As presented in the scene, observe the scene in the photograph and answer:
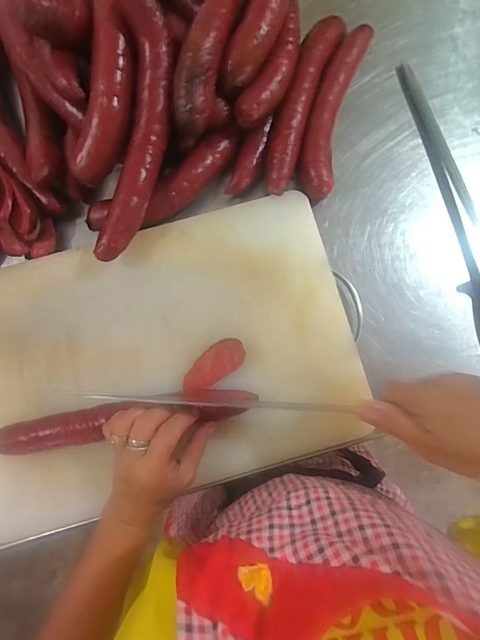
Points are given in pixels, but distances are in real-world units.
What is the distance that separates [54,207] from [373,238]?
39.6 centimetres

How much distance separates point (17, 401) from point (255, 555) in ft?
1.025

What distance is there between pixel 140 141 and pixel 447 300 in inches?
15.84

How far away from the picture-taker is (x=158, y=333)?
0.391 meters

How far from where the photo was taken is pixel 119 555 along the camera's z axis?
0.311 meters

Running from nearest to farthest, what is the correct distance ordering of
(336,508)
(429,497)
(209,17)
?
(336,508) < (209,17) < (429,497)

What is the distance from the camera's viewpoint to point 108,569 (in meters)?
0.305

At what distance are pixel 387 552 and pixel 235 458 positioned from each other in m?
0.198

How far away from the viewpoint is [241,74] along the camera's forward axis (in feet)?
1.230

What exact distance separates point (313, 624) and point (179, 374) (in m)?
0.252

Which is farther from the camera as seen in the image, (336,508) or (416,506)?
(416,506)

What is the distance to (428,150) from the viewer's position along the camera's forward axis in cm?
44.6

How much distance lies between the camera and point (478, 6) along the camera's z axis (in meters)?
0.484

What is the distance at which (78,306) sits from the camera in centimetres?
40.1

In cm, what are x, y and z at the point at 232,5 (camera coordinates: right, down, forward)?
(-0.8, -33.1, 36.1)

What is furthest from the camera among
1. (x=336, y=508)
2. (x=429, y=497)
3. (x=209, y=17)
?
(x=429, y=497)

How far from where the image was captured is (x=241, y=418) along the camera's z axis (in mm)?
379

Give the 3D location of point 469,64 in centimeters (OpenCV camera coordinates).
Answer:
(31.2, -34.8, 46.7)

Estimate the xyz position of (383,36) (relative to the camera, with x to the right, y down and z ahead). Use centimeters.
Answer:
(20.0, -39.5, 47.9)

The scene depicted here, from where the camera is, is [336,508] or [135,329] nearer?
[336,508]

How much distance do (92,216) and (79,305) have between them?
0.107 metres

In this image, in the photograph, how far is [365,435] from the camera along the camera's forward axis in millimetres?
362

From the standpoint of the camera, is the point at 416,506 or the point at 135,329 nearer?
the point at 135,329
